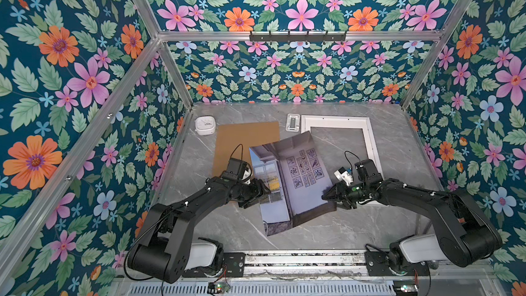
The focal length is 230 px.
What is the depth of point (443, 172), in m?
0.98
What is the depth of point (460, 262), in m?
0.44
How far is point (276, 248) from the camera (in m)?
0.79
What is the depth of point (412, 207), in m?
0.56
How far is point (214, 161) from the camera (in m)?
1.00
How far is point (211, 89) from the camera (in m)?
1.19
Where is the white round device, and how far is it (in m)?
(205, 125), 1.087 m
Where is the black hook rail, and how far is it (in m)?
(269, 37), 0.929 m
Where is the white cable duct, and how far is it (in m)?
(170, 290), 0.712 m
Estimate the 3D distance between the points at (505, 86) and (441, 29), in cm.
35.9
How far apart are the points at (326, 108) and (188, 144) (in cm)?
71.8
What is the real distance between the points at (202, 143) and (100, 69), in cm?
48.7
